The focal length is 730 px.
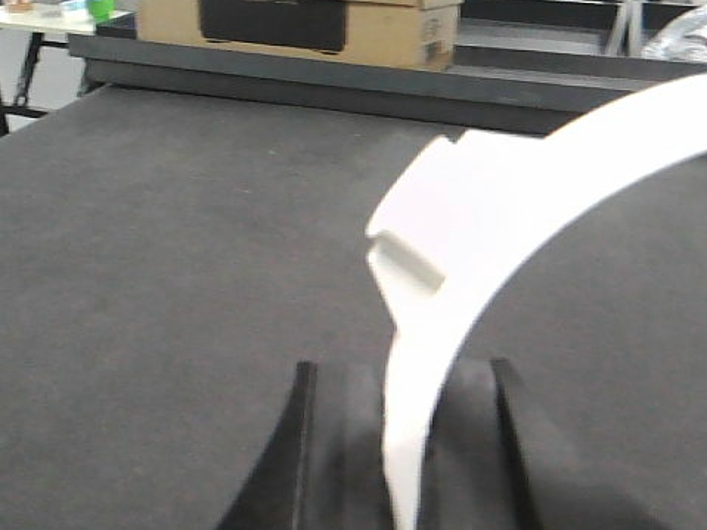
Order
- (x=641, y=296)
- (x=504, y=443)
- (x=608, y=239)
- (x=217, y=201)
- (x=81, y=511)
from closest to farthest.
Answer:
(x=504, y=443) < (x=81, y=511) < (x=641, y=296) < (x=608, y=239) < (x=217, y=201)

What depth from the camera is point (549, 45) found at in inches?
64.00

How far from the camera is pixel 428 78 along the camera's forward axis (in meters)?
0.992

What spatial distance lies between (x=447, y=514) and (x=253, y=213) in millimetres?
752

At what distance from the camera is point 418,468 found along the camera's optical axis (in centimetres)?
9.2

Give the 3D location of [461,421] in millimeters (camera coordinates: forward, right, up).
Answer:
(100, 15, -21)

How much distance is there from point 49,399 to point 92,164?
0.440 meters

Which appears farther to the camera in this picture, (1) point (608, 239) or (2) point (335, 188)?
(2) point (335, 188)

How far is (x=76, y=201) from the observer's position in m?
0.856

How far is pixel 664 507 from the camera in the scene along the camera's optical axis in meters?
0.475

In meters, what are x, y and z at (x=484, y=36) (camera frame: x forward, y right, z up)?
(1.677, 0.309, 0.539)

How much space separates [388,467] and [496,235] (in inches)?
1.29

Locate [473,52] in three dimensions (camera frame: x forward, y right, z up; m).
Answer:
(1.203, 0.201, 0.358)

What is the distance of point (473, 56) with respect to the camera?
3.950ft

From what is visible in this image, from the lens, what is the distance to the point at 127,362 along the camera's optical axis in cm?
61.2

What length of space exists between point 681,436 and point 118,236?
0.567m

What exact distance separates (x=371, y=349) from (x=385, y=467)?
527mm

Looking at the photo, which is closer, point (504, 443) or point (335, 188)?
point (504, 443)

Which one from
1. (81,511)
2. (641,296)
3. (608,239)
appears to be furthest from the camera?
(608,239)

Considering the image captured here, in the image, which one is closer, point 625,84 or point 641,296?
point 641,296

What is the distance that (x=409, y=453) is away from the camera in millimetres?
93

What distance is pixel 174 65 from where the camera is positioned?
1.118 m

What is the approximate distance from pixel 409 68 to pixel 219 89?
301 mm
